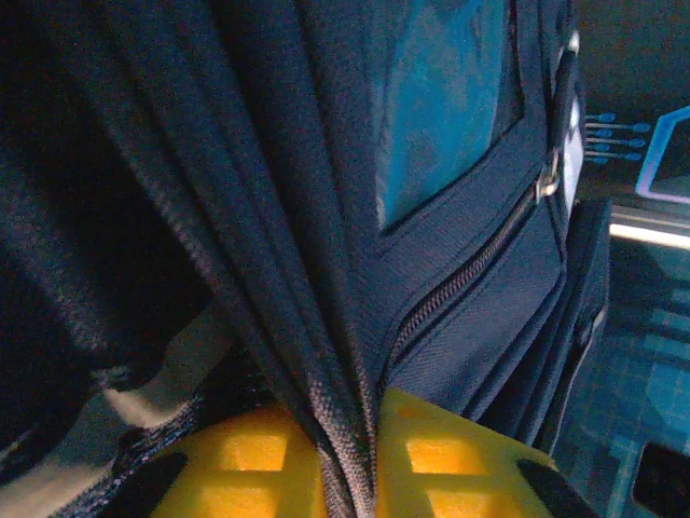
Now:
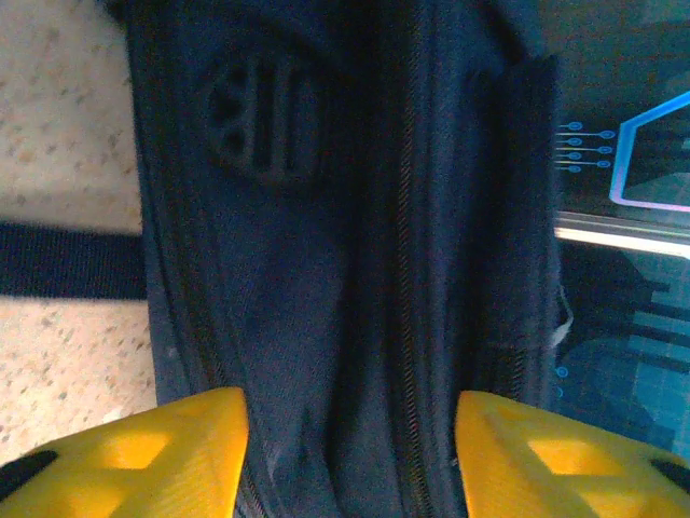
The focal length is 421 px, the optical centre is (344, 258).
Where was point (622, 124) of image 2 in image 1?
[660, 118]
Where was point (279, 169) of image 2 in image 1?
hidden
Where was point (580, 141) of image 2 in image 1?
[610, 133]
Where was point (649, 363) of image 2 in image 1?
[664, 363]
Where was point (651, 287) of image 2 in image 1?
[672, 284]
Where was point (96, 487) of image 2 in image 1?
on the gripper
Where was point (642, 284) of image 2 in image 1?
[663, 281]
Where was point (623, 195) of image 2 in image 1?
[650, 188]
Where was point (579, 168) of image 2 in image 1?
[606, 160]
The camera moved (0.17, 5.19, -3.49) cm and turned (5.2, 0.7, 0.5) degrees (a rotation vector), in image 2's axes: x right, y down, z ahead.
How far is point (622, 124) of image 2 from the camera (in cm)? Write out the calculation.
Same point in image 1: (660, 118)
Lens distortion: small
Corrected for the turn = (660, 118) rotated by (-5.2, -0.7, -0.5) degrees = (643, 158)
Disparity in y = 158 − 124 = 34 px
Pixels from centre = 158 − 258 = -100 px
Depth = (focal length × move down − pixels from centre × move ahead) ÷ disparity = (421 × 5.19 − (-100) × (-3.49)) ÷ 34 = (2184.99 − 349) ÷ 34 = 1835.99 ÷ 34 = 54.0 cm
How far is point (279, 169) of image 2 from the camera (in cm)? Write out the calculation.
Same point in image 1: hidden, so can't triangulate
Depth by eye ≈ 15.4 cm
